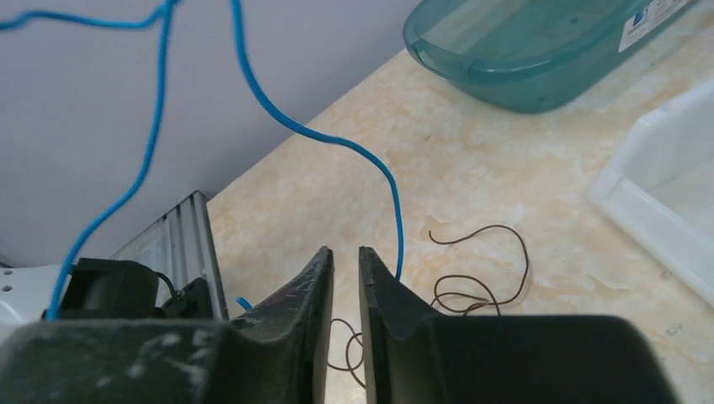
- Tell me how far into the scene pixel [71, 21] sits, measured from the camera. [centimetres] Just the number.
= 44.7
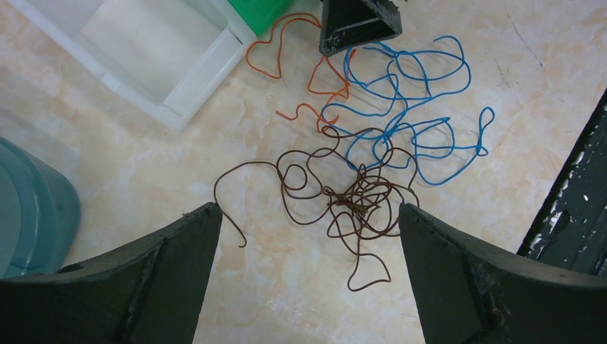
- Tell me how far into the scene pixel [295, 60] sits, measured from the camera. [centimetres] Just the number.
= 32.2
